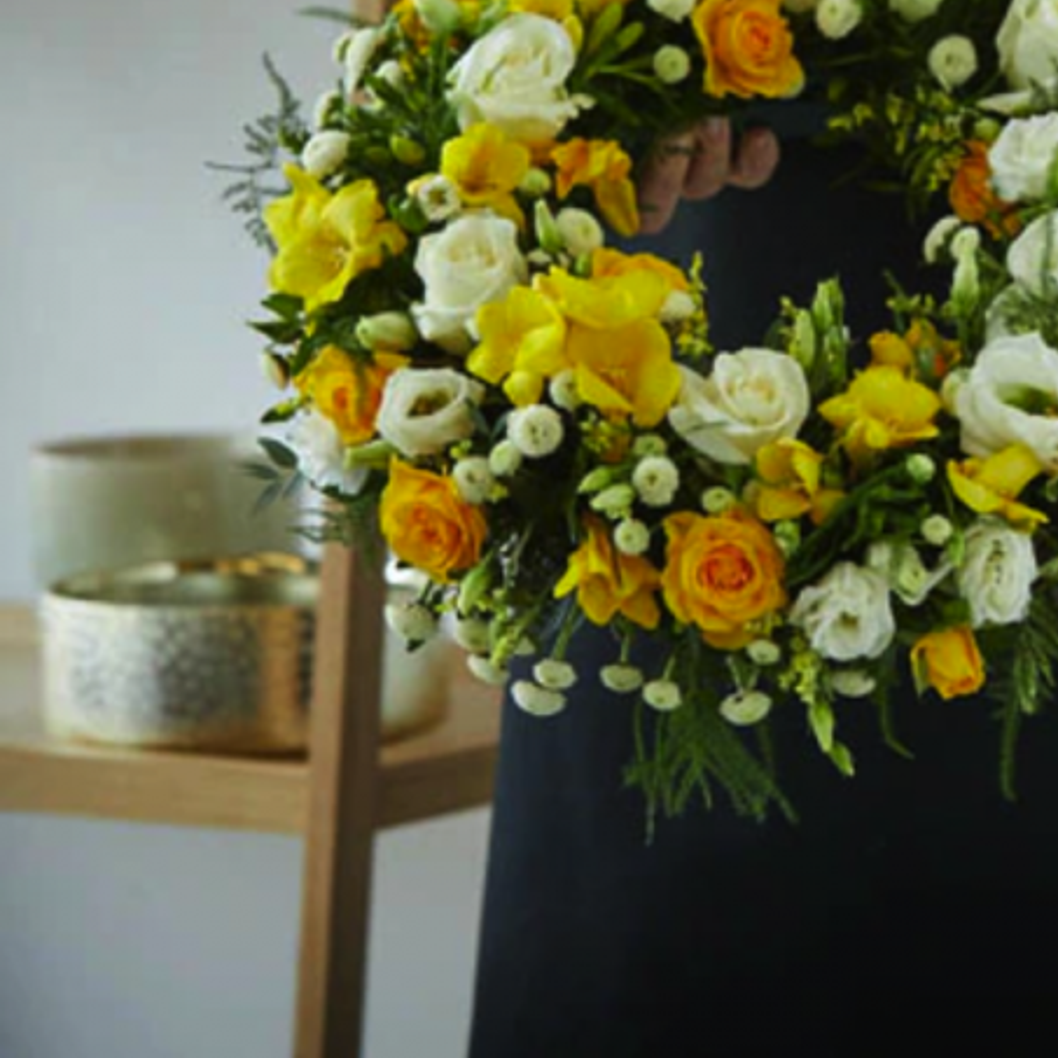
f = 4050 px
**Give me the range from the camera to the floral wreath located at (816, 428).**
137.3 cm.

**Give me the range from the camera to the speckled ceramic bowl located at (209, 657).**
214.0 cm.

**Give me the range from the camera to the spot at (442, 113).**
143.9 cm.

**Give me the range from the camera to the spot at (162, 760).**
212.8 cm.

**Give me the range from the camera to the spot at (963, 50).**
147.2 cm.

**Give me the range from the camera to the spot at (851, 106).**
153.2 cm.

